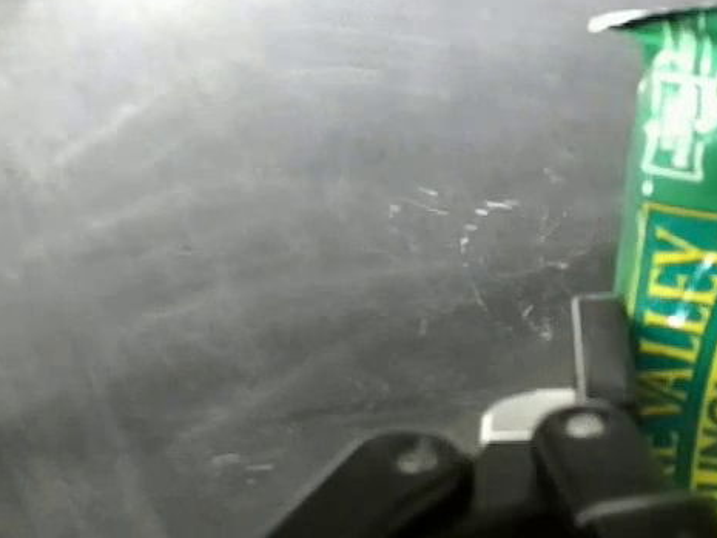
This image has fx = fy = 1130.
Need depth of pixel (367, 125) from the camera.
297 millimeters
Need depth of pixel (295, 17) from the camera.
293 millimeters
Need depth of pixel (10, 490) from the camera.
348 millimeters
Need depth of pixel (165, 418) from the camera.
335 millimeters
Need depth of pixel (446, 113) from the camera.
292 millimeters
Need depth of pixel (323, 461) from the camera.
330 millimeters
